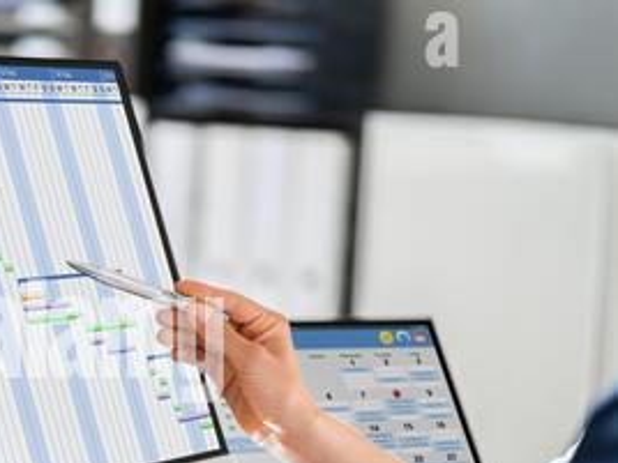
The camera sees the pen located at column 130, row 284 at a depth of 77.2 in.
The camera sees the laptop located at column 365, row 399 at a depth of 88.9 in.
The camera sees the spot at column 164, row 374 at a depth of 79.6 in.
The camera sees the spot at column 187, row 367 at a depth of 80.3 in.
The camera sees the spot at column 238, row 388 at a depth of 80.9 in.
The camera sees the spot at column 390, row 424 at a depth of 89.0 in.
